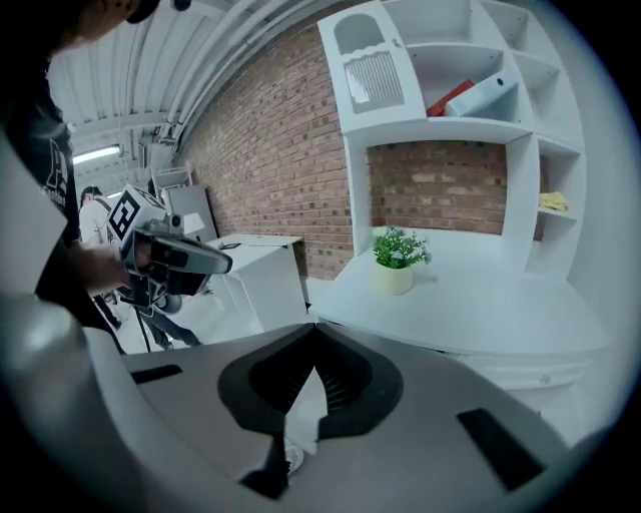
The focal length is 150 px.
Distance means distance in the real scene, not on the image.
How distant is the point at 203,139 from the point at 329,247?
227.1cm

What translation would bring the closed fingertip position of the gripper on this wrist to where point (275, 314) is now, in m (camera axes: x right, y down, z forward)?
(-0.293, 0.404, 0.932)

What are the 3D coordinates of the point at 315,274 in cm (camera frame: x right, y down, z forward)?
(-0.8, 19.1, 127.9)

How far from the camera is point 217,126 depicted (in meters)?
1.263

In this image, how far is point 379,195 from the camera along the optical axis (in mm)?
784

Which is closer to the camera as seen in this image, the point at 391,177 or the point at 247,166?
the point at 391,177

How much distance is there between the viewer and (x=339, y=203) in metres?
0.934

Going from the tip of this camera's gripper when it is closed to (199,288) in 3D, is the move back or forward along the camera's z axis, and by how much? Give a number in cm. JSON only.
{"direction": "forward", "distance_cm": 9.8}

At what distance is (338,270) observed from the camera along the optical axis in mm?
1134

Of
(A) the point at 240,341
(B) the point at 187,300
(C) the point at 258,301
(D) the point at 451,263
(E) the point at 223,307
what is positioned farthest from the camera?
(B) the point at 187,300

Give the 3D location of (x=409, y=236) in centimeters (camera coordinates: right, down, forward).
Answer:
(26.4, -4.2, 39.3)

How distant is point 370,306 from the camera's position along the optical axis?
37.9 cm

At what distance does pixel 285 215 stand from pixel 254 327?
981mm

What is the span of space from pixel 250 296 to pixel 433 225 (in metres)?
1.107

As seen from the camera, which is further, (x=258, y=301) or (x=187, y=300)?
(x=187, y=300)

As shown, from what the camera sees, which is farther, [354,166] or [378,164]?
[378,164]

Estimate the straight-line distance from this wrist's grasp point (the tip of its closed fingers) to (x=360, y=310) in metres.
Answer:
0.308

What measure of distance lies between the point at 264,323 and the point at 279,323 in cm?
15.7

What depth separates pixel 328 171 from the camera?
0.888m

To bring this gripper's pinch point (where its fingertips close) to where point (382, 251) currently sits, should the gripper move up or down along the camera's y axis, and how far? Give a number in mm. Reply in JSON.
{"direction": "up", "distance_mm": 52}

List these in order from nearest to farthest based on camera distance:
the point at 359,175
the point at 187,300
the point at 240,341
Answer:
the point at 240,341 < the point at 359,175 < the point at 187,300

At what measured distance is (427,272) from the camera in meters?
0.458

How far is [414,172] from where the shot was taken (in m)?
0.639

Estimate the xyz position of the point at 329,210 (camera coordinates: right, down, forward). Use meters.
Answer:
(0.081, -0.274, 0.991)

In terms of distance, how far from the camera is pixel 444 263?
0.476m

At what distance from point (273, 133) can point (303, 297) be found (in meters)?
1.431

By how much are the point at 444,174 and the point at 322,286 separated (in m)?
1.135
